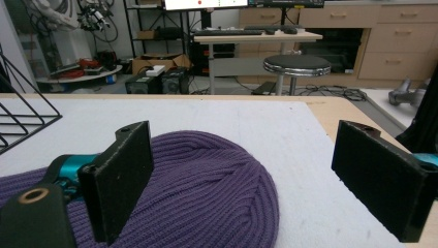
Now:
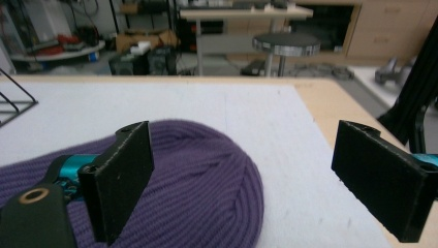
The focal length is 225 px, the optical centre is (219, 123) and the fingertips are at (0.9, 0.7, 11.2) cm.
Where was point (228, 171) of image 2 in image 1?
[243, 179]
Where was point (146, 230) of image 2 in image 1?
[162, 233]
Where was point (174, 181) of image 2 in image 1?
[189, 187]
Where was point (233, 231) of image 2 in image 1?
[249, 236]
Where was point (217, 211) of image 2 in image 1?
[233, 217]
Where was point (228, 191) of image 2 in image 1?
[243, 198]
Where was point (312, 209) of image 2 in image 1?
[329, 219]
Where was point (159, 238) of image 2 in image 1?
[176, 240]
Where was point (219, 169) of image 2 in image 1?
[234, 178]
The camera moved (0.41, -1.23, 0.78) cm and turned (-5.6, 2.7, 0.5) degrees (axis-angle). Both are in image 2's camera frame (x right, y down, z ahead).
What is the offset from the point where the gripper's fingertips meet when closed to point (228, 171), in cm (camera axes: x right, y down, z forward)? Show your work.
In image 1: (243, 179)
Lens distortion: small
With the camera's turn undone = (243, 179) rotated by (5.6, -2.7, -0.5) degrees = (232, 156)
Parallax in y = 156 - 171 = -15 px
Pixels from centre = 156 - 123 = 33 px
Depth = (focal length × move down - pixels from centre × move ahead) / parallax = (225 × (-1.23) - 33 × 0.78) / (-15) = (-276.75 - 25.74) / (-15) = -302.49 / (-15) = 20.2 cm
Right of the camera = (x - centre x) × depth / focal length = (228 - 219) × 20.2 / 225 = 0.8 cm
Down from the camera = (y - centre y) × depth / focal length = (171 - 123) × 20.2 / 225 = 4.3 cm
Offset = (right, down, depth) - fingertips = (0.8, 4.3, 20.2) - (0.9, 0.7, 11.2) = (-0.1, 3.6, 9.0) cm
Between the fingers? no
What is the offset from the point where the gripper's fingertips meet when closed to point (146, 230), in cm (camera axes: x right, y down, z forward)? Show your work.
In image 1: (162, 233)
Lens distortion: small
With the camera's turn undone = (162, 233) rotated by (5.6, -2.7, -0.5) degrees = (154, 209)
Parallax in y = 209 - 230 = -21 px
Pixels from centre = 209 - 123 = 86 px
Depth = (focal length × move down - pixels from centre × move ahead) / parallax = (225 × (-1.23) - 86 × 0.78) / (-21) = (-276.75 - 67.08) / (-21) = -343.83 / (-21) = 16.4 cm
Right of the camera = (x - centre x) × depth / focal length = (146 - 219) × 16.4 / 225 = -5.3 cm
Down from the camera = (y - centre y) × depth / focal length = (230 - 123) × 16.4 / 225 = 7.8 cm
Offset = (right, down, depth) - fingertips = (-5.3, 7.8, 16.4) - (0.9, 0.7, 11.2) = (-6.2, 7.1, 5.2) cm
Between the fingers? no
